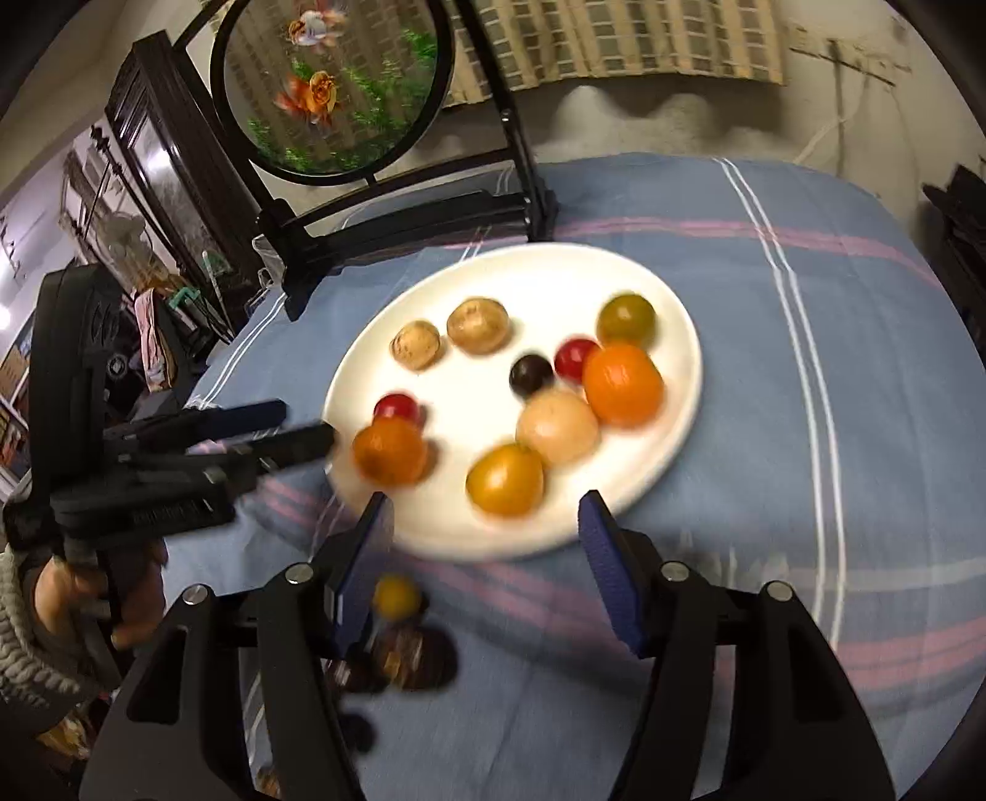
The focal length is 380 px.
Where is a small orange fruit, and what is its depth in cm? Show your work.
Pixel: (621, 379)
Edges: (601, 349), (644, 423)
Size in pixels = sqrt((644 - 601)^2 + (423 - 349)^2) = 86 px
Real size ≈ 4.5 cm
Distance = focal length * real size / size in pixels = 380 * 4.5 / 86 = 19.9 cm
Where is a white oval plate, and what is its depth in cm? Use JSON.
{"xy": [553, 290], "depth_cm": 28.9}
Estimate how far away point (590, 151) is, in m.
0.804
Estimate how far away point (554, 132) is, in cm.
78.9
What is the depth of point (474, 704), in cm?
14.6
